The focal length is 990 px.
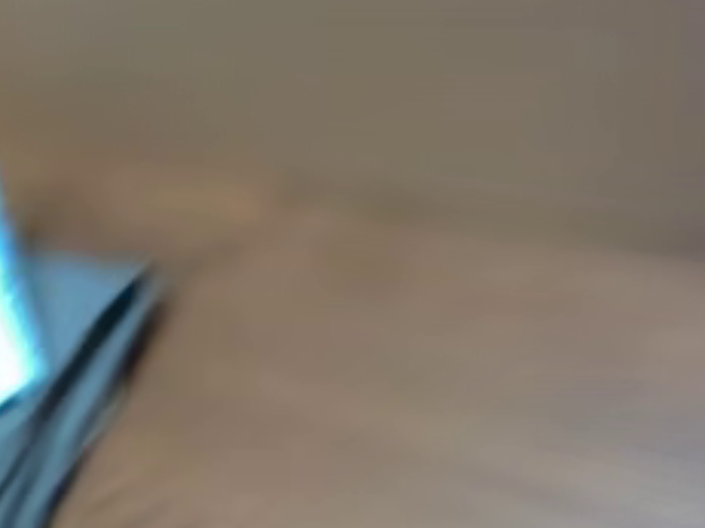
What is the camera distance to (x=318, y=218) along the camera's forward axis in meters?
0.703

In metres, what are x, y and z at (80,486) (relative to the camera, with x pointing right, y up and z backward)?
(-0.179, -0.148, -0.631)

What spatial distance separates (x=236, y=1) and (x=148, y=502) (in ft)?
1.013

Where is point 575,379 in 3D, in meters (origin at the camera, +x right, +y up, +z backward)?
(0.119, -0.065, -0.591)

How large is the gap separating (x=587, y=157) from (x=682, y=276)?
0.317ft

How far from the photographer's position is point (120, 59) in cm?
66.0

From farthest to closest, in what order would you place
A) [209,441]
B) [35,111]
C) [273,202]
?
[35,111], [273,202], [209,441]

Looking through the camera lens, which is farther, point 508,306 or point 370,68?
point 508,306

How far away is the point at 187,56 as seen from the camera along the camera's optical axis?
2.051ft

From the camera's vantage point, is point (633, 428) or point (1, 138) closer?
point (633, 428)

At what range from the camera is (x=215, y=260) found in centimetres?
70.7

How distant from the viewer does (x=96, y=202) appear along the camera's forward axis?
775 mm

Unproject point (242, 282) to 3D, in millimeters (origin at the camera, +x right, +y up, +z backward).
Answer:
(-78, -13, -690)

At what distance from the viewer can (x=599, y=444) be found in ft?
1.860

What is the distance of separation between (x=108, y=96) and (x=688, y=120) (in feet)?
1.279

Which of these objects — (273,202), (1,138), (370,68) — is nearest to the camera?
(370,68)

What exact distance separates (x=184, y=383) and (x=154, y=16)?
0.238 metres

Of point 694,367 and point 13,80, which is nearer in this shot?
point 694,367

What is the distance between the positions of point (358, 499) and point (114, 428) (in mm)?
177

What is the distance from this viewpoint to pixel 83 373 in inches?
24.09

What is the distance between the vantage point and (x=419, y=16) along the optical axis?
51.1cm

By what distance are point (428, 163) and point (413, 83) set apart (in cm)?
8.0

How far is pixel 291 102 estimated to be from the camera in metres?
0.629
